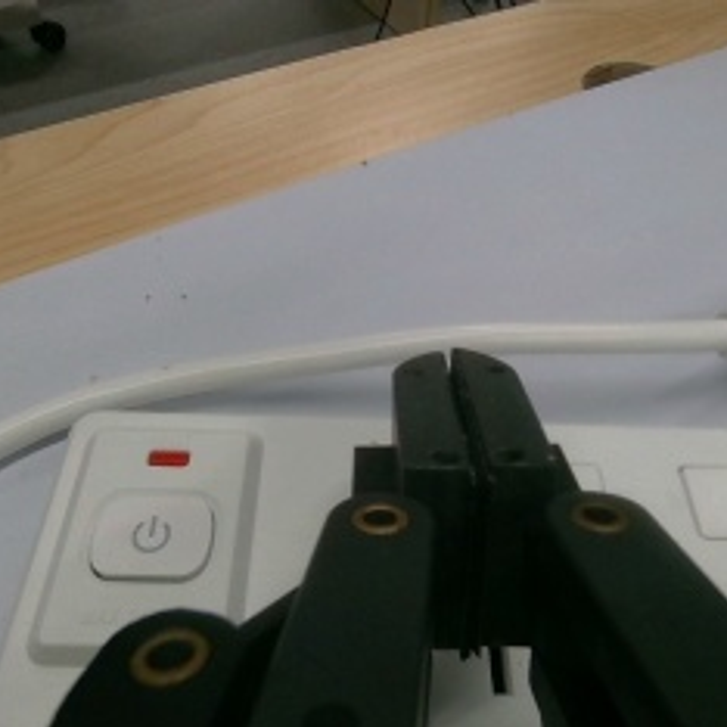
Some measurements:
1. With the gripper opened to 0.03 metres, will the power button located at (153, 539) fit between the fingers?
a) Yes
b) No
a) Yes
